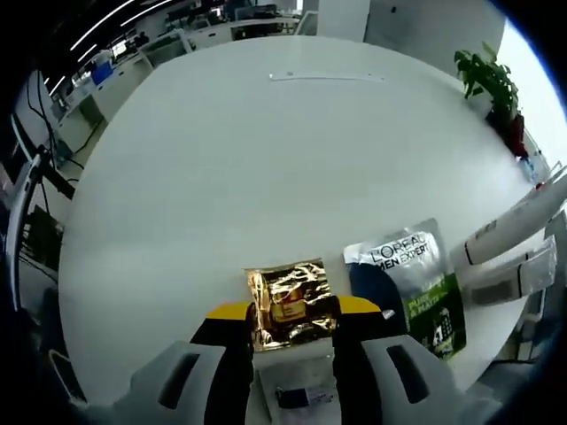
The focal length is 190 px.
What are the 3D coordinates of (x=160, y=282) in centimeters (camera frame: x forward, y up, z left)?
(13.4, -6.3, 11.6)

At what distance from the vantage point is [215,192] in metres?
0.175

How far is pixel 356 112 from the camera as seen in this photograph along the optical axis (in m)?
0.240

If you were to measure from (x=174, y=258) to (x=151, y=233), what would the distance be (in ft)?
0.145

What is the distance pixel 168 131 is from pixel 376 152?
0.977 ft

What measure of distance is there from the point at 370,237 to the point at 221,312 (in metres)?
0.132

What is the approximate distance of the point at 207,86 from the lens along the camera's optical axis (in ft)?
0.963

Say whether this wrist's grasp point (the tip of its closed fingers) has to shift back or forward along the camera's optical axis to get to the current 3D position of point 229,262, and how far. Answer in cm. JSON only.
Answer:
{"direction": "forward", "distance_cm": 2.0}

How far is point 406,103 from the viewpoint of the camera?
27.6 centimetres

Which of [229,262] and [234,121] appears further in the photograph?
[234,121]

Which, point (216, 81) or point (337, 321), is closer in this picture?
point (337, 321)

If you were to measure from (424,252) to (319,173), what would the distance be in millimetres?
133

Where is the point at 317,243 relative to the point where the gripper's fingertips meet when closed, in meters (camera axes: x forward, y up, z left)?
(0.028, 0.025, -0.027)

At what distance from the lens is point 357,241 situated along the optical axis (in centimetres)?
15.2

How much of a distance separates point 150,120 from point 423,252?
455 millimetres

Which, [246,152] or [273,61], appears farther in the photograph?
[273,61]

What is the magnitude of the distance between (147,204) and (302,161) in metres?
0.181

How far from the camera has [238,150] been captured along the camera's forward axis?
0.200 meters

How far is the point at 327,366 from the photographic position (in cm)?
10.6

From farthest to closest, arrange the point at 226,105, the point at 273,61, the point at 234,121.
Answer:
1. the point at 273,61
2. the point at 226,105
3. the point at 234,121

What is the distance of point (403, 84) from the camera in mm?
331

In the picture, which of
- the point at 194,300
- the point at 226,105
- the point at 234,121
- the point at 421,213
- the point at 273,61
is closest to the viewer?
the point at 194,300

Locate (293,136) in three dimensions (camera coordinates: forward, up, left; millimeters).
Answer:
(210, 90, -7)

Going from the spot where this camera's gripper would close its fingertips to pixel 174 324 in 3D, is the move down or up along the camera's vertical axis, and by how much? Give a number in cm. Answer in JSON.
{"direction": "down", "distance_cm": 4.5}

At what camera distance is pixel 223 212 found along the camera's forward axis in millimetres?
165

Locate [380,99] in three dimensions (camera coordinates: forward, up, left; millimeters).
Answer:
(269, 208, -170)

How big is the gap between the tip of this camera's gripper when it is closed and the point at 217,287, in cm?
5.6
